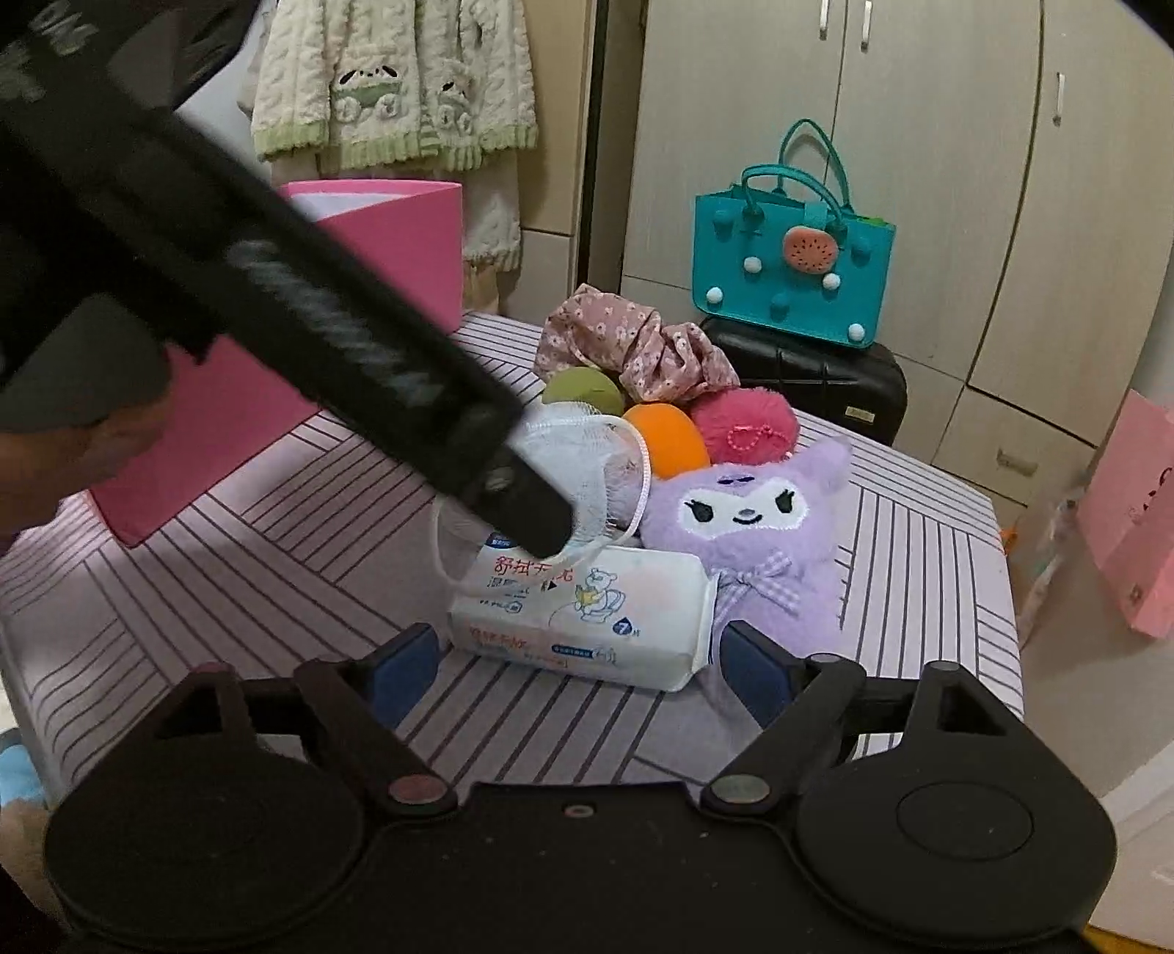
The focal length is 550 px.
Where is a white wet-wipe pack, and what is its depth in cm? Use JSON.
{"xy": [629, 617], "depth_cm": 15.7}
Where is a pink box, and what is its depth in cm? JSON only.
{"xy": [401, 227], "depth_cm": 28.1}
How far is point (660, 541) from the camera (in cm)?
19.2
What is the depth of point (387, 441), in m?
0.09
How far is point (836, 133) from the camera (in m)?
0.66
